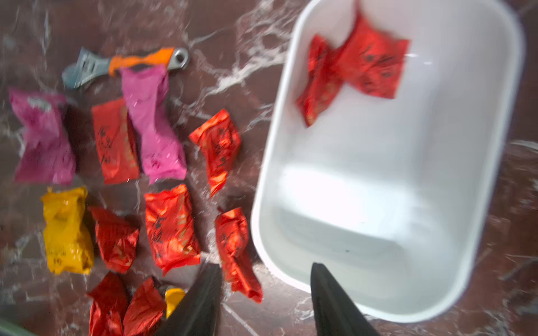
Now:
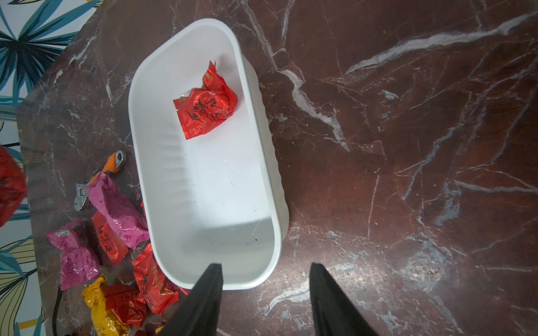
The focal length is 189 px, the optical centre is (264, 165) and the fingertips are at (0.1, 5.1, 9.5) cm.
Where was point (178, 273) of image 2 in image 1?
[268, 249]
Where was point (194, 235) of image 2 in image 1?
[271, 211]
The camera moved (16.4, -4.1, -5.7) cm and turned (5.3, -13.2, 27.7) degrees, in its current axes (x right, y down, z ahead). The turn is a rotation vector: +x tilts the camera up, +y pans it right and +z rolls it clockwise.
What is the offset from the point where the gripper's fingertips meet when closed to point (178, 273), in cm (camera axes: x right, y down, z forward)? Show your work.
Match in image 1: (268, 249)
Lens distortion: small
Corrected for the turn = (268, 249) rotated by (-5.3, 13.2, -27.7) degrees = (360, 252)
Parallax in x = 360 - 178 = 182 px
Pixels from centre = 360 - 264 = 96 px
Depth = (focal length * move right - pixels from centre * move ahead) / parallax = (189 * 16.4 - 96 * (-5.7)) / 182 = (3099.6 - (-547.2)) / 182 = 3646.8 / 182 = 20.0 cm
Right of the camera ~ -9.2 cm
Down from the camera ~ 10.6 cm
Offset = (right, down, depth) - fingertips = (-9.2, 10.6, 20.0) - (0.1, 5.1, 9.5) = (-9.3, 5.5, 10.5) cm
Would the fingertips close on that exact spot? no
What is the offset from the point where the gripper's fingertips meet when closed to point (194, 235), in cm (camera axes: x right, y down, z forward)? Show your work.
Match in image 1: (271, 211)
Lens distortion: small
Corrected for the turn = (271, 211) rotated by (-5.3, 13.2, -27.7) degrees = (342, 212)
Parallax in x = 342 - 194 = 148 px
Pixels from centre = 342 - 264 = 78 px
Depth = (focal length * move right - pixels from centre * move ahead) / parallax = (189 * 16.4 - 78 * (-5.7)) / 148 = (3099.6 - (-444.6)) / 148 = 3544.2 / 148 = 23.9 cm
Right of the camera ~ -8.8 cm
Down from the camera ~ 8.3 cm
Offset = (right, down, depth) - fingertips = (-8.8, 8.3, 23.9) - (0.1, 5.1, 9.5) = (-8.9, 3.2, 14.4) cm
Would the fingertips close on that exact spot? no
